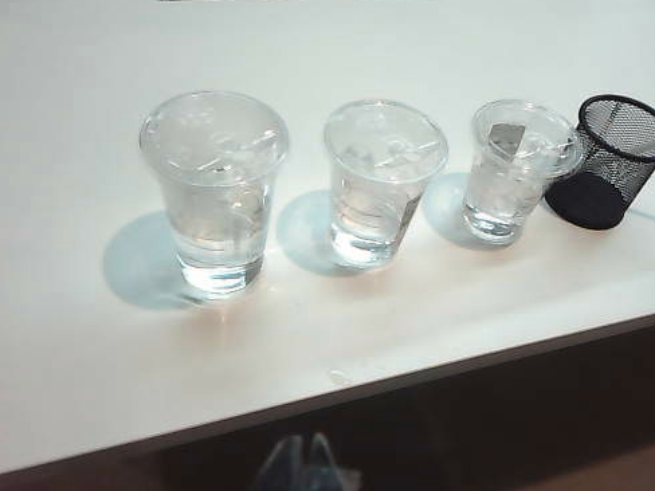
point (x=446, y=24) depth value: 0.800 m
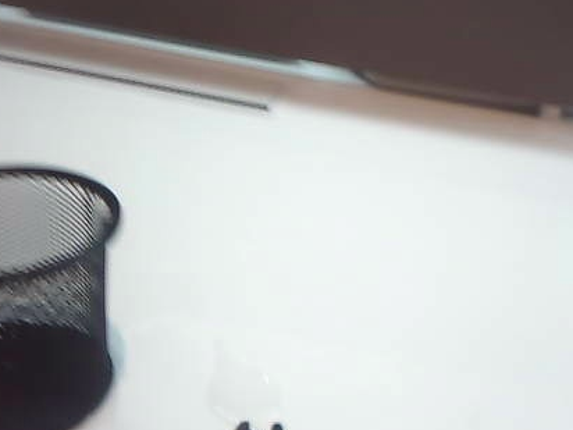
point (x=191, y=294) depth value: 0.385 m
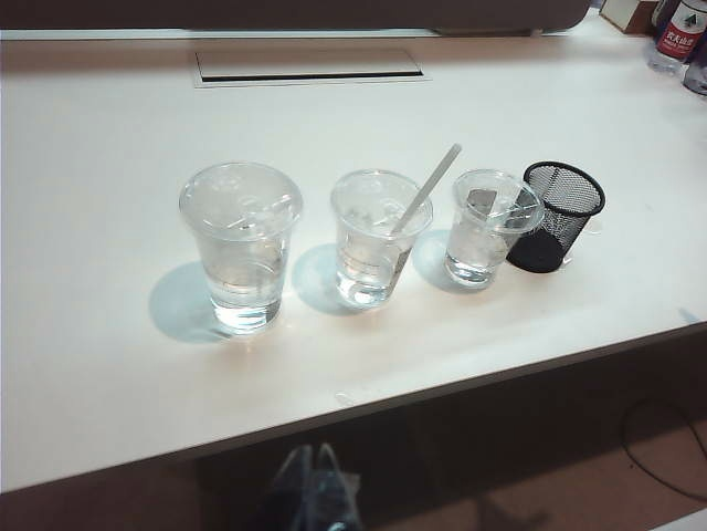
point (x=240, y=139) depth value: 0.693 m
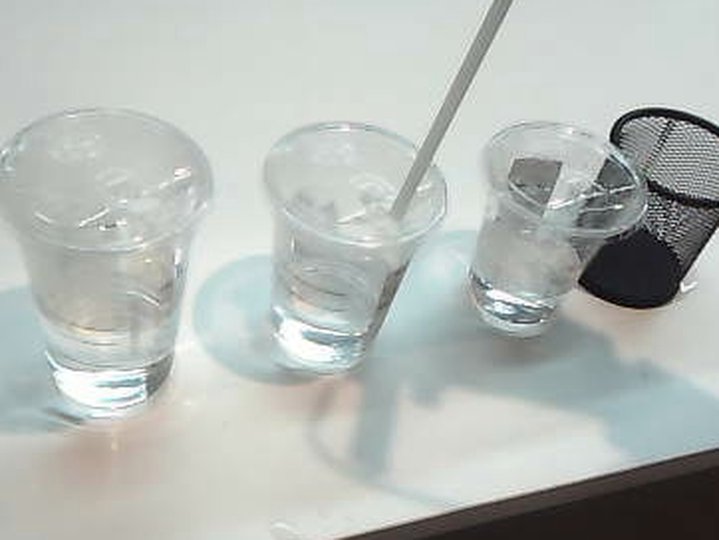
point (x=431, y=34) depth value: 0.801 m
